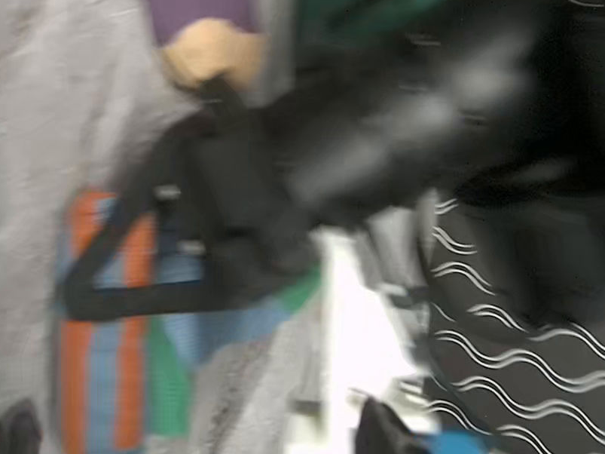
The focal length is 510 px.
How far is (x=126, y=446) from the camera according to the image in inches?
8.09

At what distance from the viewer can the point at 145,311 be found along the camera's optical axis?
0.619 feet

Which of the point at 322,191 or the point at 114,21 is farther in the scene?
the point at 114,21

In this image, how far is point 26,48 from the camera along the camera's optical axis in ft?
0.576

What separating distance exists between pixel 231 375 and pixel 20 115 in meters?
0.207

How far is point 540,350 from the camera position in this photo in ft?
2.263

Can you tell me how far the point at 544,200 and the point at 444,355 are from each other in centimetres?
56.4

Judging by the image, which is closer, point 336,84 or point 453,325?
point 336,84

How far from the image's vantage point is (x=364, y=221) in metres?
0.190

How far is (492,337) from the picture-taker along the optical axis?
2.329 feet

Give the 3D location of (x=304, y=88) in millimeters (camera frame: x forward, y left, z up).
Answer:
(180, 0, 47)

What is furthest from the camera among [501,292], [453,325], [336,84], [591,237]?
[453,325]

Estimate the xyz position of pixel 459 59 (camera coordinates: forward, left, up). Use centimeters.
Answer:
(17.2, -4.9, 5.2)

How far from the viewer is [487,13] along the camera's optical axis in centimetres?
17.3

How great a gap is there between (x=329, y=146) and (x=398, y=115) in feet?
0.080

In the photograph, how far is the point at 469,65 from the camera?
0.566 ft

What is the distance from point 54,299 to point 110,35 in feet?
0.367

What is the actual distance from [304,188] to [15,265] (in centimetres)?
11.7

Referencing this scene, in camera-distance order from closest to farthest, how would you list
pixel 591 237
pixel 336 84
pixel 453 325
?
pixel 336 84 < pixel 591 237 < pixel 453 325

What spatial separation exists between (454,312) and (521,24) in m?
0.590

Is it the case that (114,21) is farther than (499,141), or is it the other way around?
(114,21)

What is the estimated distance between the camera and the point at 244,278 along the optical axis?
156mm

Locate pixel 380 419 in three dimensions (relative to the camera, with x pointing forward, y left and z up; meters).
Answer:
(0.098, -0.012, -0.030)
